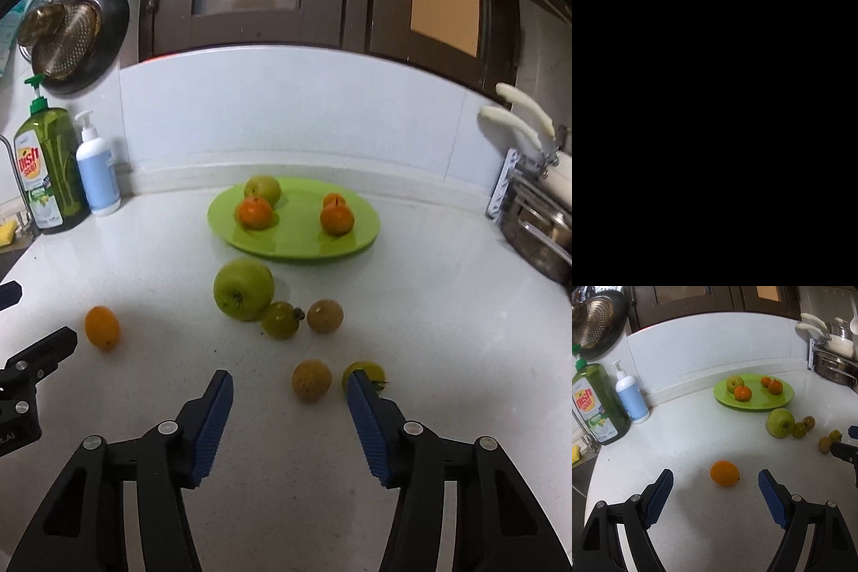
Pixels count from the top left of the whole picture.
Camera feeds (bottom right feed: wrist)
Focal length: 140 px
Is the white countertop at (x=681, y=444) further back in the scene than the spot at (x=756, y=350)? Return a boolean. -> false
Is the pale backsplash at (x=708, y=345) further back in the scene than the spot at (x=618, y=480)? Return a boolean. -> true
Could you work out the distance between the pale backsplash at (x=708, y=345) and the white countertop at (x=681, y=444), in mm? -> 316 mm
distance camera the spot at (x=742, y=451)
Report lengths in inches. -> 8.5 in
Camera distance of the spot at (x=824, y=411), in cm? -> 25.9 cm
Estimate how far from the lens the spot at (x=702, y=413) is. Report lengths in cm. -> 32.0 cm
